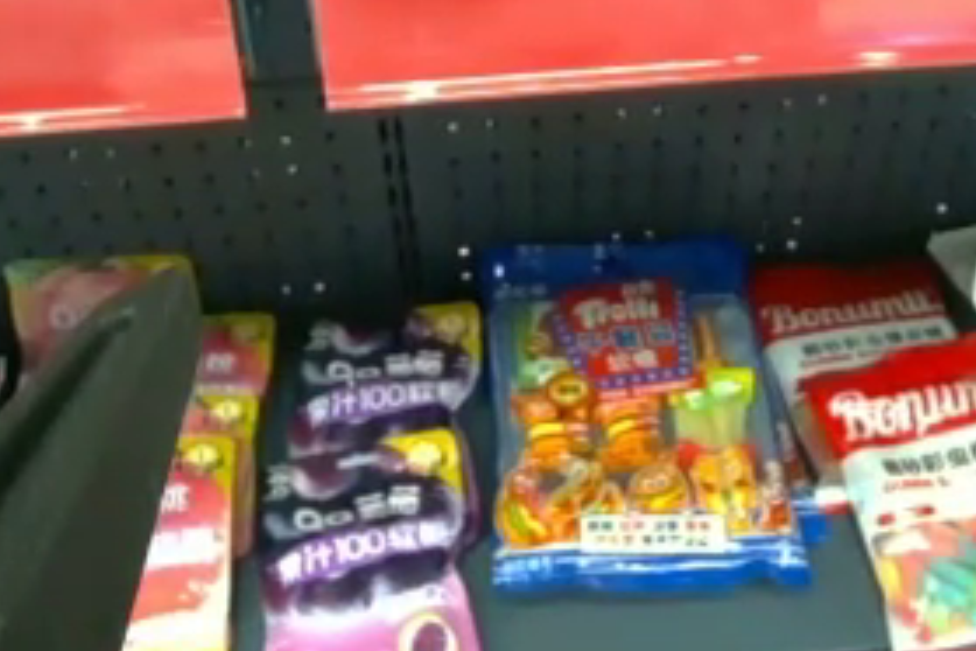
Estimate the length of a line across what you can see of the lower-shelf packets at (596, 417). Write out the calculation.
Actual size: about 15.7 cm
Edges: (498, 420), (774, 413)
Size in the image = sqrt((774 - 498)^2 + (420 - 413)^2) = 276 px
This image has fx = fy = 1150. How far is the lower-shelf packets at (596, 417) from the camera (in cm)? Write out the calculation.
Distance from the camera = focal length * actual size / size in the image = 1150 * 15.7 / 276 = 65.4 cm
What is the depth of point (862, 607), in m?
0.60
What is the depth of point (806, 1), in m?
0.27
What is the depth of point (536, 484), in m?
0.62
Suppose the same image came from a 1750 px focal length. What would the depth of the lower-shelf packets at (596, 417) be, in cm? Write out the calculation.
Distance from the camera = focal length * actual size / size in the image = 1750 * 15.7 / 276 = 99.5 cm
